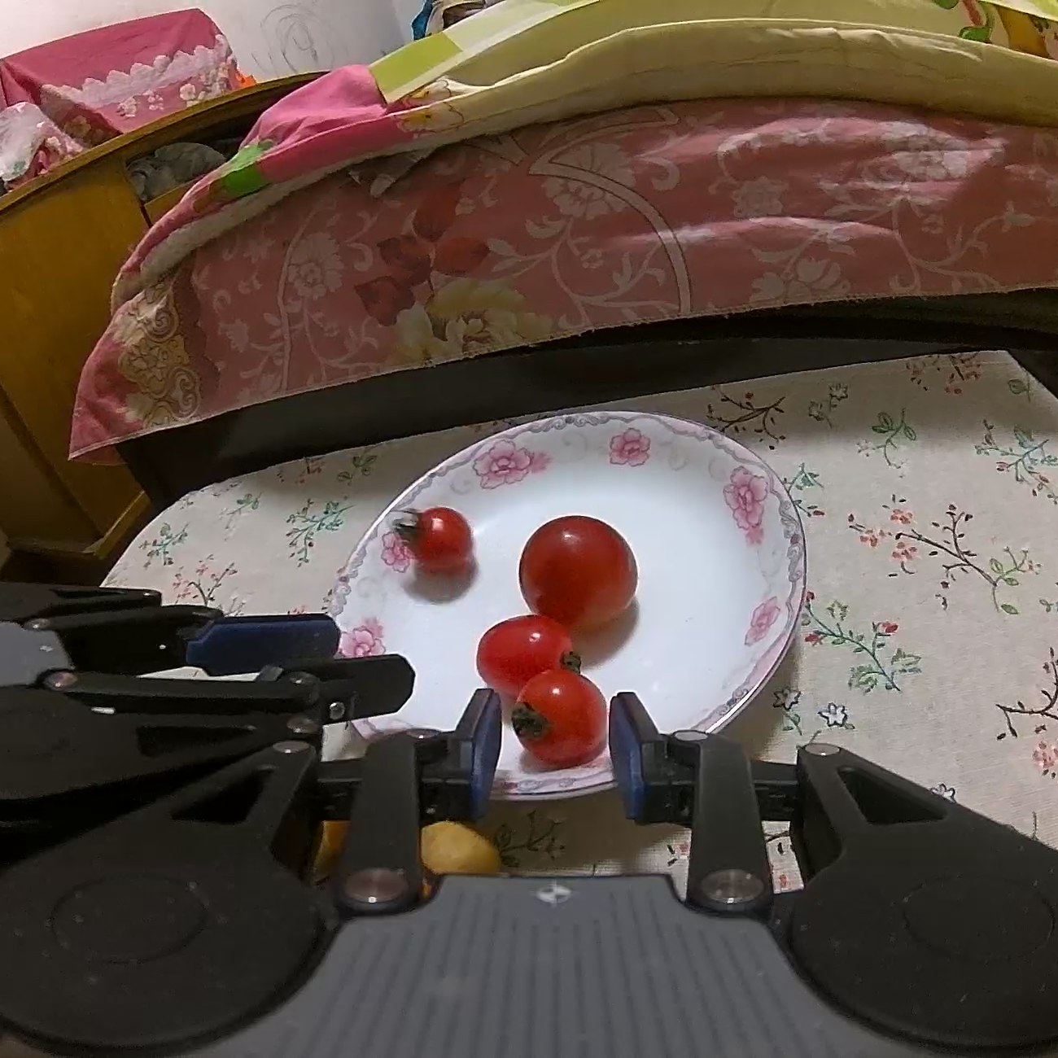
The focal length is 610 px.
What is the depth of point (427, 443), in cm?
35.1
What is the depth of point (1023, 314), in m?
0.22
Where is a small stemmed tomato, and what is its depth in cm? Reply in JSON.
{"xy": [439, 538], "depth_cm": 25.1}
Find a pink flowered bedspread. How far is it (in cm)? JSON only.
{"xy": [629, 237], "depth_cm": 25.3}
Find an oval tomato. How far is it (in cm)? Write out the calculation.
Location: (525, 652)
Edges: (481, 677), (560, 625)
Size in the image = √((560 − 481)² + (677 − 625)²) = 95 px
Physical size ≈ 3.3 cm
Depth = focal length × physical size / size in the image = 610 × 3.3 / 95 = 21.2 cm
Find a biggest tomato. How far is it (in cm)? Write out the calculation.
Location: (578, 574)
Edges: (527, 542), (631, 603)
Size in the image = √((631 − 527)² + (603 − 542)²) = 121 px
Physical size ≈ 4.3 cm
Depth = focal length × physical size / size in the image = 610 × 4.3 / 121 = 21.7 cm
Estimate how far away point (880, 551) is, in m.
0.22
